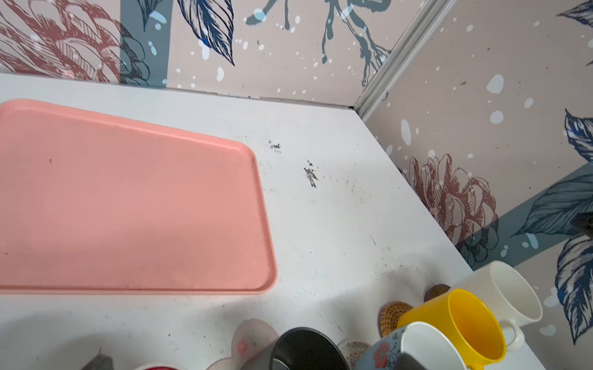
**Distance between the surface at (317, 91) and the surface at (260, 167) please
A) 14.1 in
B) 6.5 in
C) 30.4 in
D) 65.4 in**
A)

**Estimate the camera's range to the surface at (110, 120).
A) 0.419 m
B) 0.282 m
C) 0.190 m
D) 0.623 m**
A)

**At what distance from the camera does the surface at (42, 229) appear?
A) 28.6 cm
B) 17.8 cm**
A)

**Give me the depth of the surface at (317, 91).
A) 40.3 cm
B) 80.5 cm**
B)

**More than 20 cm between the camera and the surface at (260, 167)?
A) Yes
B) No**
A)

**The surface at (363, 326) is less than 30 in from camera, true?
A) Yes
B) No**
A)

